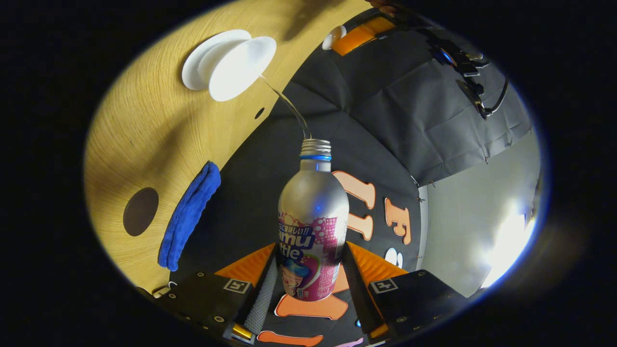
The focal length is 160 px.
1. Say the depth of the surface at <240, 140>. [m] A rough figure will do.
0.50 metres
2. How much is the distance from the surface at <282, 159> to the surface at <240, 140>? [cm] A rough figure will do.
18 centimetres
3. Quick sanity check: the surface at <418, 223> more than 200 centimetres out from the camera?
No
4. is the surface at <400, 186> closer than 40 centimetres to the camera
No
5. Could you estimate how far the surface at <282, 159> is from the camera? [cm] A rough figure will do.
58 centimetres
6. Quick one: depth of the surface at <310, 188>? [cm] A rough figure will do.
11 centimetres
